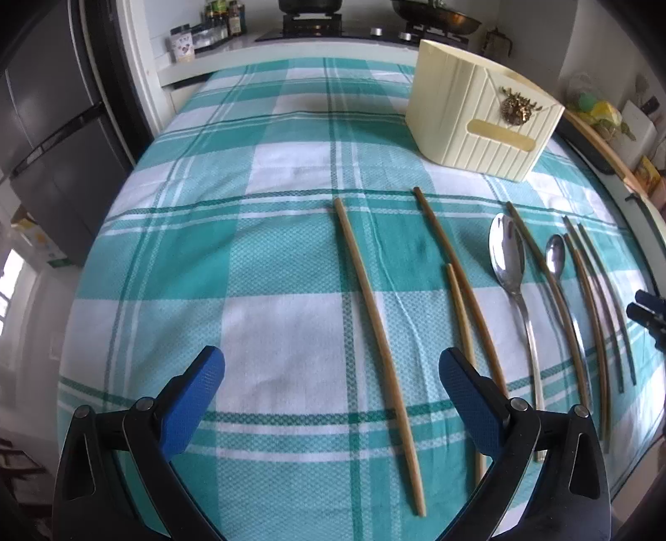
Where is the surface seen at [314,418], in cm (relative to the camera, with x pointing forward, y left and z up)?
(12.7, 1.0, -8.2)

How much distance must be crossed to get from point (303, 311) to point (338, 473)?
102mm

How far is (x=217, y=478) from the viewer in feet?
0.33

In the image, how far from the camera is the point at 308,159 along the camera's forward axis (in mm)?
241

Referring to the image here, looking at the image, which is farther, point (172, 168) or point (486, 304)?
point (172, 168)

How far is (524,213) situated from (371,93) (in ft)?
1.00

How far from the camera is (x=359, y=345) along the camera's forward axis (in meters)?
0.15

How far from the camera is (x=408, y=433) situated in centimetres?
12.0

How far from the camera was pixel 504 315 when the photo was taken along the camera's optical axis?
16.2 centimetres

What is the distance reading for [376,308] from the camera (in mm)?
161

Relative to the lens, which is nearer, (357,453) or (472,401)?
(472,401)

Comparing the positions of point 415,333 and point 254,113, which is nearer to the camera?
point 415,333

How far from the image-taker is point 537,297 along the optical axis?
0.558 feet

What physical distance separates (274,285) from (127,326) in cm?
12.2

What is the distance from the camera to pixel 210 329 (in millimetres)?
150

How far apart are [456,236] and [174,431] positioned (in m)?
0.22

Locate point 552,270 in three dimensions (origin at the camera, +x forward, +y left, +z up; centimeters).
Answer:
(17.8, -20.8, 0.1)
